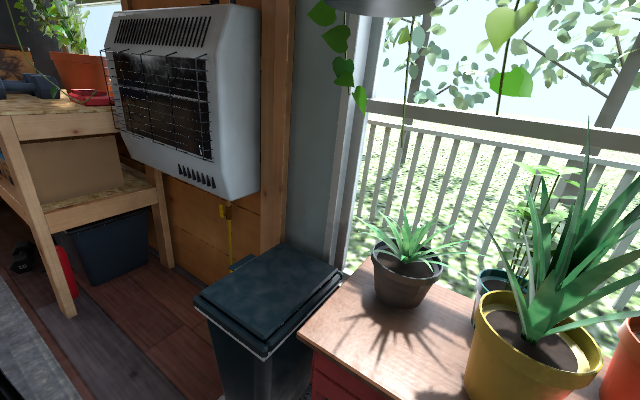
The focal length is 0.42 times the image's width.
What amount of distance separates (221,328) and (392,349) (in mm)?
443

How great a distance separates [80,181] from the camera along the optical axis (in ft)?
4.218

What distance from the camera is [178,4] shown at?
1.068 m

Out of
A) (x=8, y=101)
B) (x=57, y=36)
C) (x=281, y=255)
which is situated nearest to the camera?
(x=281, y=255)

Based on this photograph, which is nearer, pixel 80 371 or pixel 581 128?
pixel 581 128

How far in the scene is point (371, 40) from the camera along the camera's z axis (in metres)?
0.775

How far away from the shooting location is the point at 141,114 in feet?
3.603

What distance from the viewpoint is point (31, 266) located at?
1.558 metres

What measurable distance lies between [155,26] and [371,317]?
1.131 meters

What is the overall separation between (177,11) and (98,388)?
136.5cm

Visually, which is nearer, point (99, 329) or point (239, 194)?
point (239, 194)

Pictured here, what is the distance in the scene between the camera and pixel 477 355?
46.6cm

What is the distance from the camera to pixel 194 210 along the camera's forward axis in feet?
4.708

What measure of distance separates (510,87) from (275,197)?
2.488 feet

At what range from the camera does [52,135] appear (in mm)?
1076

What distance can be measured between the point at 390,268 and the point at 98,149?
1415 millimetres

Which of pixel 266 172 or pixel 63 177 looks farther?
pixel 63 177

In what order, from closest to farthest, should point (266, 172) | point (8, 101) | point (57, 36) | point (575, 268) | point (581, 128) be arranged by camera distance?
point (575, 268), point (581, 128), point (266, 172), point (8, 101), point (57, 36)

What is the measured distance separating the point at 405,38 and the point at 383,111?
25.1cm

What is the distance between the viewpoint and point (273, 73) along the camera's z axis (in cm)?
88.8

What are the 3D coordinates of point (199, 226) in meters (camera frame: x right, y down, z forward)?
(-0.624, 0.137, 1.453)

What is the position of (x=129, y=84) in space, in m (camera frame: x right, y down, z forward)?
(-0.736, -0.446, 1.083)

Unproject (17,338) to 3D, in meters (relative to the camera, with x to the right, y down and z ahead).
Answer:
(-1.286, 0.589, 1.193)
